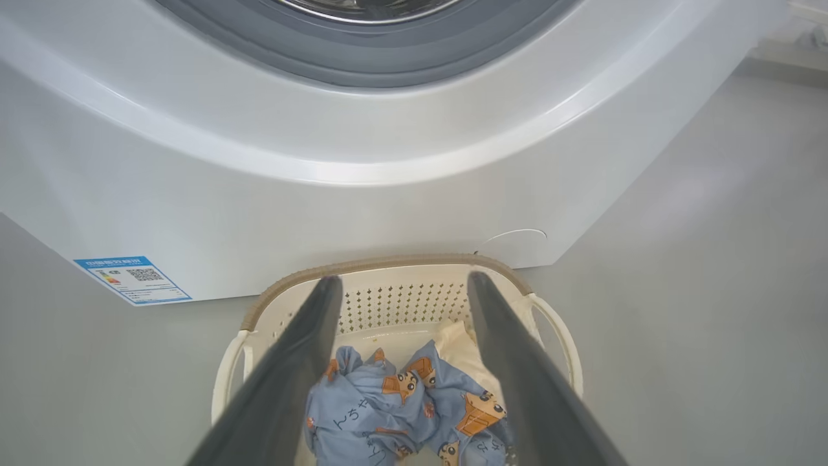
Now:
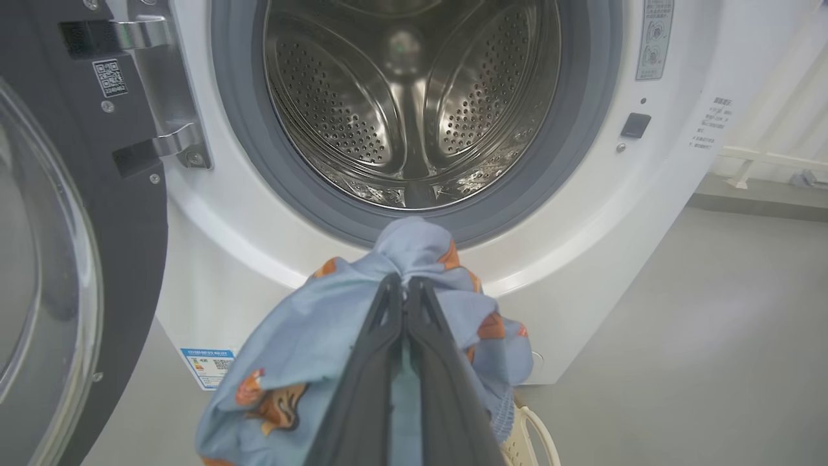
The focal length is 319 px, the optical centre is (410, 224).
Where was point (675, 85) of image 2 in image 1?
out of view
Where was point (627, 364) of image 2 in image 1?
[621, 238]
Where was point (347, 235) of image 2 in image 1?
[269, 69]
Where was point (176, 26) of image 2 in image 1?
out of view
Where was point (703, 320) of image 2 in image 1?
[698, 191]
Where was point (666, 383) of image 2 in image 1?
[659, 255]
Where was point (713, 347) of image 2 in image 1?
[706, 218]
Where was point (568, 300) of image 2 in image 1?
[589, 164]
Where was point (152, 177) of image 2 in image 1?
out of view
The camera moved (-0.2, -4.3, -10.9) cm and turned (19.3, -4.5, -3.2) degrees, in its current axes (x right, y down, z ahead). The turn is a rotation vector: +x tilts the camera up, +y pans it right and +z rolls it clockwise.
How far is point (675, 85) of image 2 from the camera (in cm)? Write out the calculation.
Match in image 1: out of view, so can't triangulate
Depth: about 27.1 cm
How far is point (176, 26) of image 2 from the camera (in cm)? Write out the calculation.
Match in image 1: out of view, so can't triangulate
Depth: about 21.3 cm
